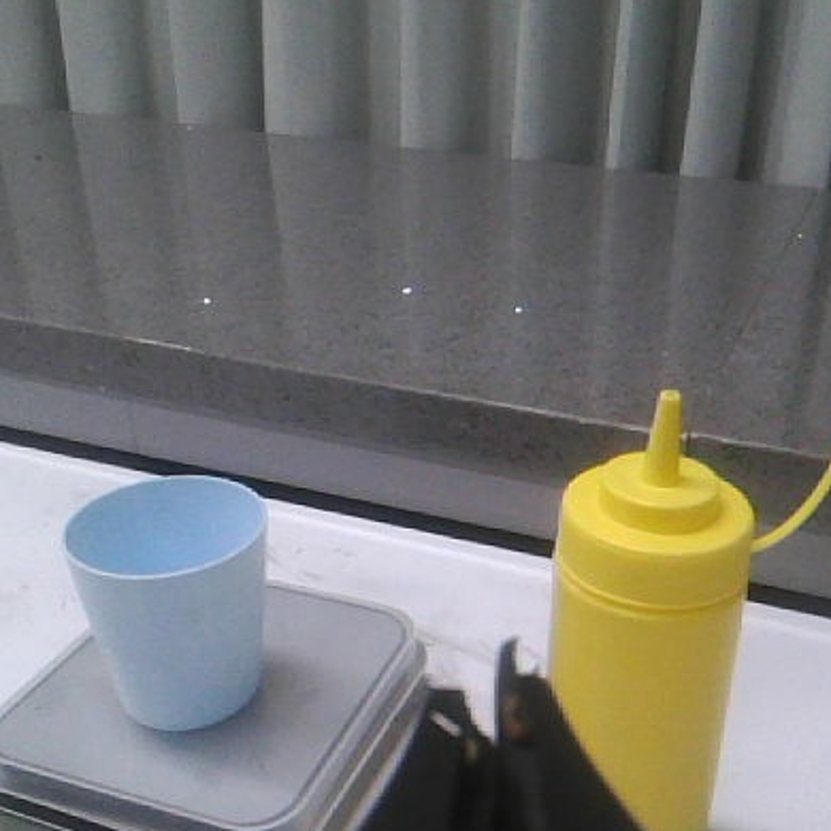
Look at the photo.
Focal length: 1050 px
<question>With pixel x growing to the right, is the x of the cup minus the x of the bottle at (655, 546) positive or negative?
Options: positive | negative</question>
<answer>negative</answer>
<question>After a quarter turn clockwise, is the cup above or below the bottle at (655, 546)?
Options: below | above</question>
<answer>above</answer>
